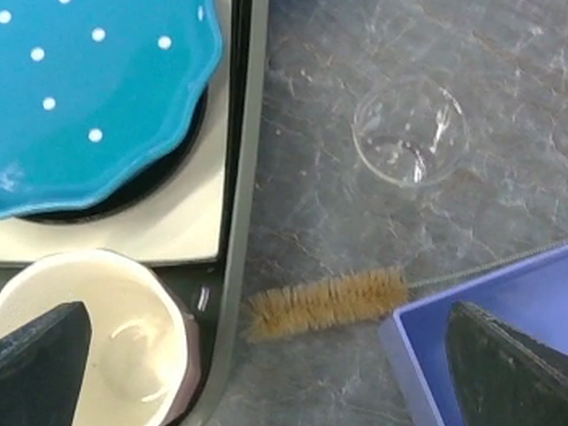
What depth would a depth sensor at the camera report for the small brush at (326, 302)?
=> 345mm
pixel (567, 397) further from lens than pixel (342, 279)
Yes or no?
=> no
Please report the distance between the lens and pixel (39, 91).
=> 338mm
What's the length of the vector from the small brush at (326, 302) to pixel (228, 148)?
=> 100mm
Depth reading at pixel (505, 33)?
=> 407mm
